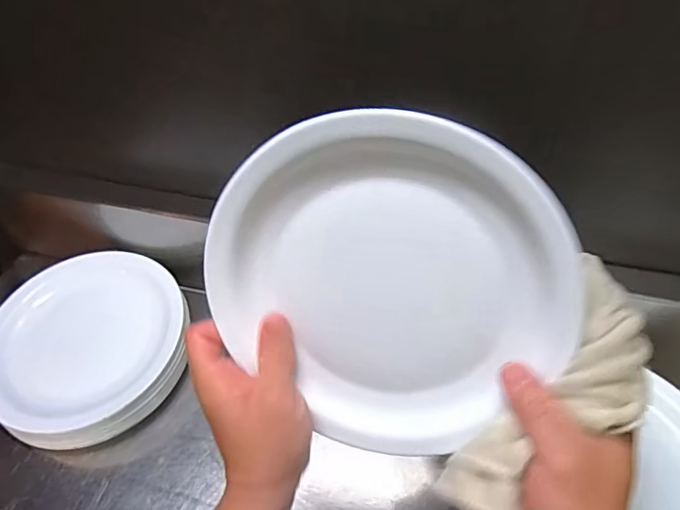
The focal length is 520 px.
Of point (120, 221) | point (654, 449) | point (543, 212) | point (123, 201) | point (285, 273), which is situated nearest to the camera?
point (543, 212)

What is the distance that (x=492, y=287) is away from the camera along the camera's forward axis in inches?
12.17

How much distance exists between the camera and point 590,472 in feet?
0.911

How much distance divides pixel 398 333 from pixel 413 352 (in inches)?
0.67

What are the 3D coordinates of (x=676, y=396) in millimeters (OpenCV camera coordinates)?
(317, 133, 476)

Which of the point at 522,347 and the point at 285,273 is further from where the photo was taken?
the point at 285,273

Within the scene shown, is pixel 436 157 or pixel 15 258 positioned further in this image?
pixel 15 258

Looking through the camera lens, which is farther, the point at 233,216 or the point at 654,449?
the point at 654,449

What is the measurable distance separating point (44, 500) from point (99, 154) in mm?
487

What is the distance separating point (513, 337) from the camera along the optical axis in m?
0.312

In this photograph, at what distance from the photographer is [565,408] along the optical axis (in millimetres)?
285

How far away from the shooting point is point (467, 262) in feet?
1.020

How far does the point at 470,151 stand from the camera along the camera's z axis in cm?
27.1

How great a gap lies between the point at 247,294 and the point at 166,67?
0.644 m

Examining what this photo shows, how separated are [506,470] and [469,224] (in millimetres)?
141

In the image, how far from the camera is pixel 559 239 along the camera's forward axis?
0.894 feet

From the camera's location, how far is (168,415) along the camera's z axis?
599 millimetres

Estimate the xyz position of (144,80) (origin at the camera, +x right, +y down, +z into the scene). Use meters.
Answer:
(-0.309, -0.277, 0.831)

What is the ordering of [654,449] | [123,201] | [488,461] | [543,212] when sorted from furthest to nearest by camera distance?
[123,201] → [654,449] → [488,461] → [543,212]

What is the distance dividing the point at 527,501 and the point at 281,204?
22.6 centimetres

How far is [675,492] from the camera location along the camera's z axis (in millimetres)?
431

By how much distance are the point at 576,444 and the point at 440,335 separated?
10.1cm

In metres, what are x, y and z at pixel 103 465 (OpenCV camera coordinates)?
(-0.257, 0.230, 0.574)
